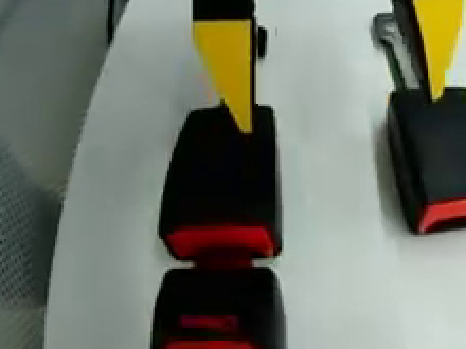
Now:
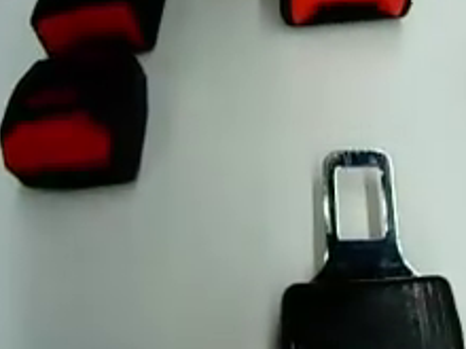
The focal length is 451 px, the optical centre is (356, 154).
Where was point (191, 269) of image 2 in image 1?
out of view
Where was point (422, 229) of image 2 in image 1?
out of view
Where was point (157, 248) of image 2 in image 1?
out of view
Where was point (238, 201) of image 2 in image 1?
out of view
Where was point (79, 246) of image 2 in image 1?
out of view
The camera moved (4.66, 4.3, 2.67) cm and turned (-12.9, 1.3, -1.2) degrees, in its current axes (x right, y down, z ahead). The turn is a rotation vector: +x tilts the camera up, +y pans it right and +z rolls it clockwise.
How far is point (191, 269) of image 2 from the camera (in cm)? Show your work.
In image 1: out of view, so can't triangulate
Depth ~ 14.2 cm
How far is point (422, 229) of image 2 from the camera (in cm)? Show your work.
In image 1: out of view, so can't triangulate
Depth ~ 15.4 cm
